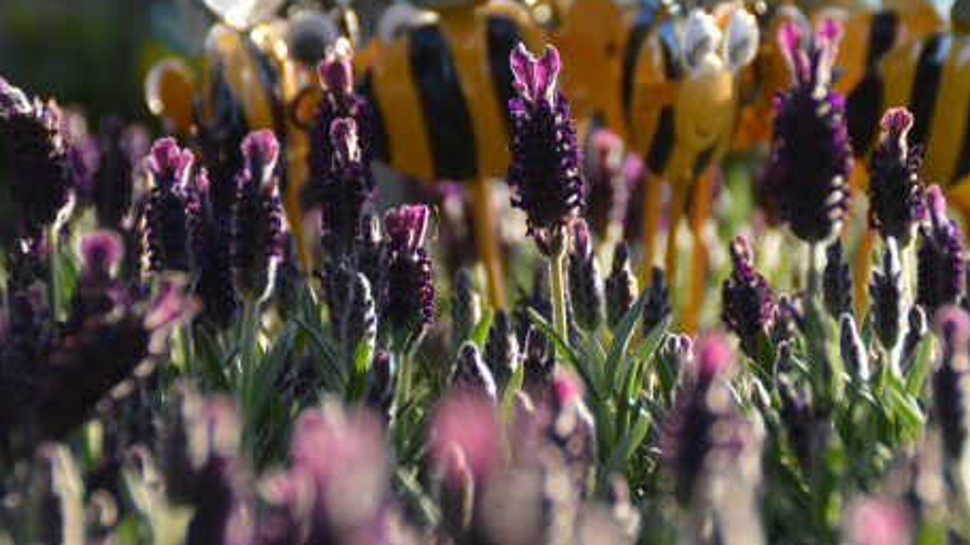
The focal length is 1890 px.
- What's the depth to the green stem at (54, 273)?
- 22.0 inches
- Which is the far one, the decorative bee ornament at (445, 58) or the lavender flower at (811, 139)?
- The decorative bee ornament
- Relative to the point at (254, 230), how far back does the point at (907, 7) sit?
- 6.8 inches
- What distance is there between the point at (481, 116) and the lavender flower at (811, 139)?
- 7.0 inches
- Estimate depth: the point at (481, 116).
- 24.8 inches
